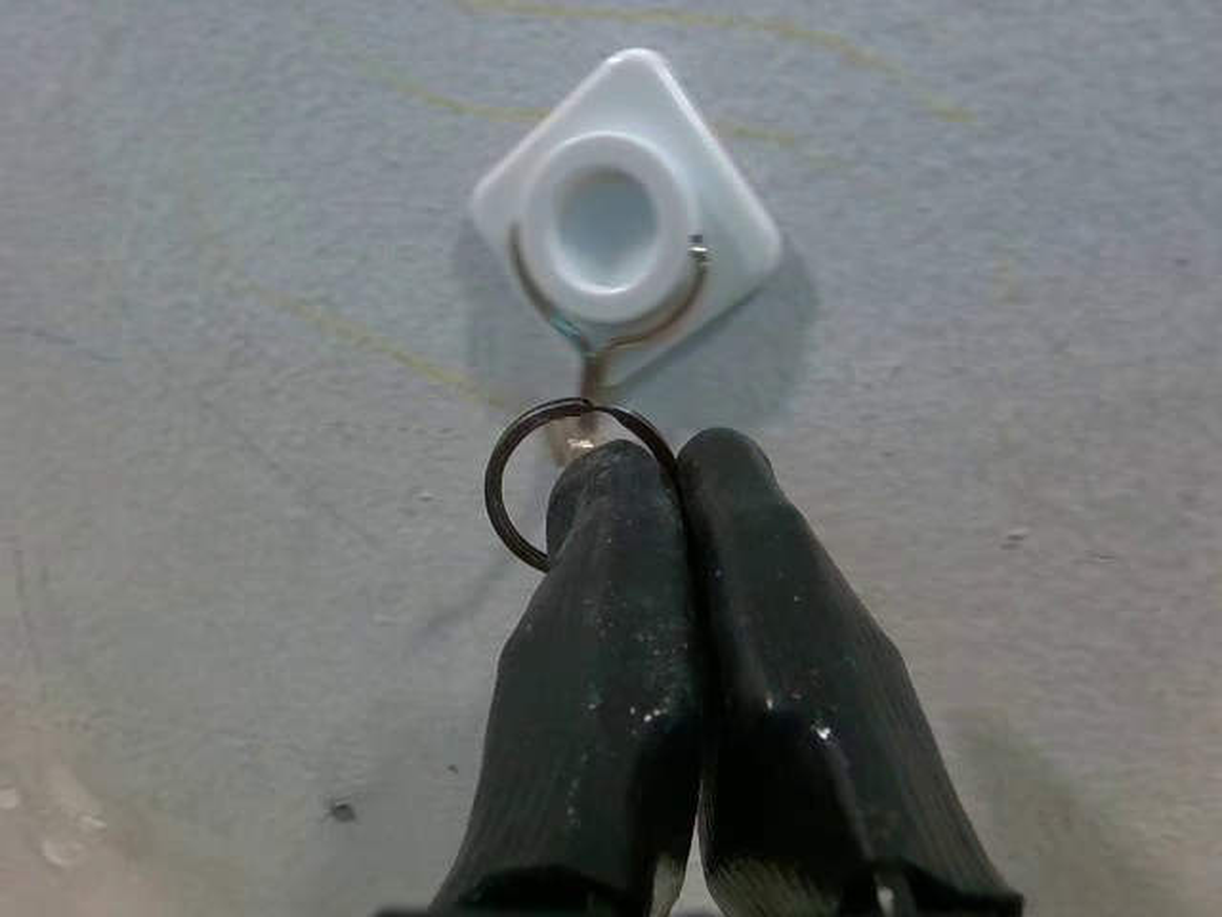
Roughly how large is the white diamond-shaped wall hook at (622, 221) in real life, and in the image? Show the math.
Actual size ≈ 4.1 cm
Edges: (550, 114), (698, 331)
Size in pixels = √((698 − 550)² + (331 − 114)²) = 263 px
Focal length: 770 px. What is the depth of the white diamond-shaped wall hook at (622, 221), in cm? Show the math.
Distance from the camera = focal length × actual size ÷ size in pixels = 770 × 4.1 ÷ 263 = 12.0 cm
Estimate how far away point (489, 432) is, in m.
0.144
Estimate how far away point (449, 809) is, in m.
0.176
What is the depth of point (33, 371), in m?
0.186
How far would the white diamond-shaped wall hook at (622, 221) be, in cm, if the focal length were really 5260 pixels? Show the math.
Distance from the camera = focal length × actual size ÷ size in pixels = 5260 × 4.1 ÷ 263 = 82.0 cm
